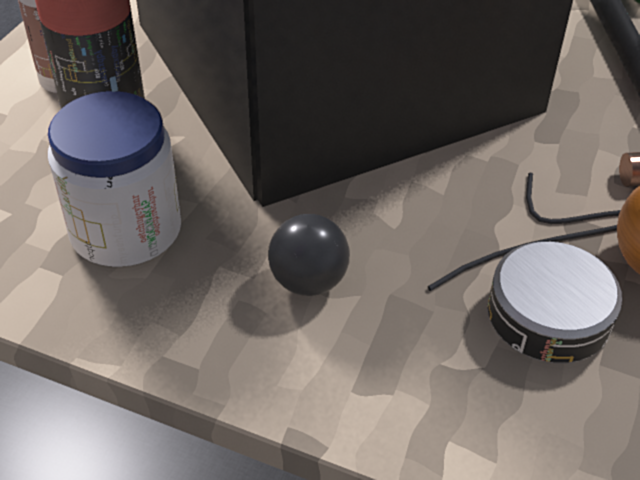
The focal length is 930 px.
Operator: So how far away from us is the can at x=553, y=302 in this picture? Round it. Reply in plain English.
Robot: It's roughly 61 centimetres from the lens.
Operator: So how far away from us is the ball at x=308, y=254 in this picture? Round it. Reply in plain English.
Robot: It's roughly 62 centimetres from the lens.
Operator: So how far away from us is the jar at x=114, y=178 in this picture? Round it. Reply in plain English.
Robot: It's roughly 61 centimetres from the lens.
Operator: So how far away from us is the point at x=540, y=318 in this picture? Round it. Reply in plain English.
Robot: It's roughly 60 centimetres from the lens.
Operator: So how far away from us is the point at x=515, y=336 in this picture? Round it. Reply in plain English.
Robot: It's roughly 61 centimetres from the lens.
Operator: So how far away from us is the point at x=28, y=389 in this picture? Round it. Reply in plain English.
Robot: It's roughly 134 centimetres from the lens.
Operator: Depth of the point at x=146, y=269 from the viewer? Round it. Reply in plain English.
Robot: Maybe 67 centimetres.
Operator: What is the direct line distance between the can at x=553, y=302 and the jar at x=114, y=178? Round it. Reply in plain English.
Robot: Straight line: 30 centimetres.
